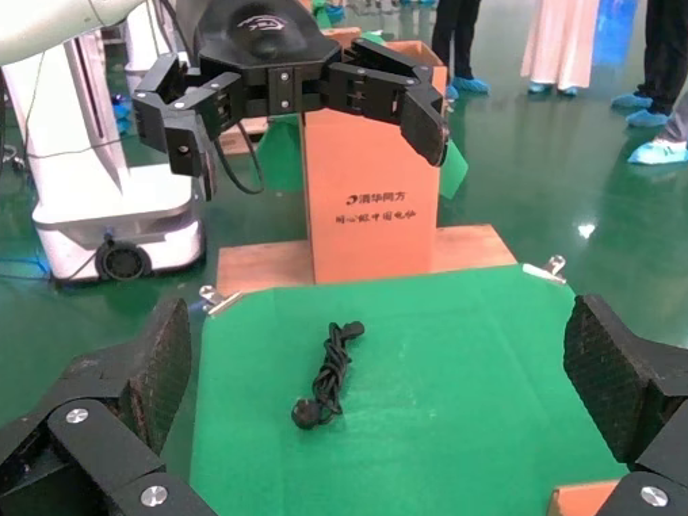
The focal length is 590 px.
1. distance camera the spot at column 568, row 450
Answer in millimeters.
About 695 millimeters.
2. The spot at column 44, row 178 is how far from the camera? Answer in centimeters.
About 214.9 centimeters.
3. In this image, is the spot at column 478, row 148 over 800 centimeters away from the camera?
No.
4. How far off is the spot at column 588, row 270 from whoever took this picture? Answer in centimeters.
About 236.7 centimeters.
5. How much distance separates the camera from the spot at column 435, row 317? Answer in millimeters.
About 928 millimeters.
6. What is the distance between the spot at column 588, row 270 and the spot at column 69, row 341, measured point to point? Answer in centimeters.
About 199.0 centimeters.
